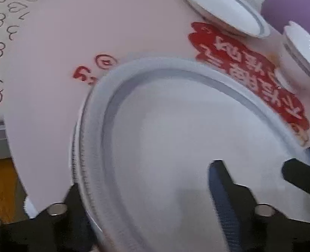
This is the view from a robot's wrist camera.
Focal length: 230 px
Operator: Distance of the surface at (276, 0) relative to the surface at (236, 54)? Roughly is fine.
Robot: Best guess: 52cm.
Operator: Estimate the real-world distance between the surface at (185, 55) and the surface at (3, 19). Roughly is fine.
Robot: Around 86cm, point to point.
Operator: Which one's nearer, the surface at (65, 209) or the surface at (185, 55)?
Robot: The closer one is the surface at (65, 209).
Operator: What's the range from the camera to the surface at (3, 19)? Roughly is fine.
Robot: Its depth is about 74cm.
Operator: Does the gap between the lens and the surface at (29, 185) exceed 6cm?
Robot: yep
